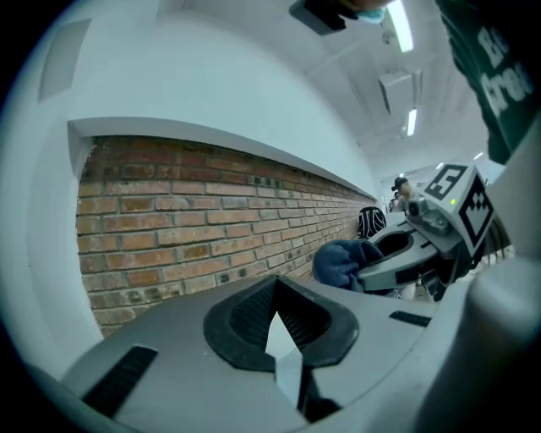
From the viewpoint of this photo, the surface at 263,123 is 50 cm away.
Between the surface at 336,155 and the surface at 240,221, the greater distance from the camera belongs to the surface at 336,155.
Taking depth into account, the surface at 215,149 and the surface at 263,123 are 24 cm apart.
The surface at 209,192 sits 47 cm from the camera.
The real-world distance between the surface at 240,221 and the surface at 336,155 is approximately 109 cm.
The picture puts the surface at 215,149 at a depth of 50 cm.
A string stretched from the surface at 164,198 to the surface at 209,192 would measure 17 cm.
Between the surface at 331,283 and the surface at 164,198, the nearer to the camera turns out to be the surface at 331,283.
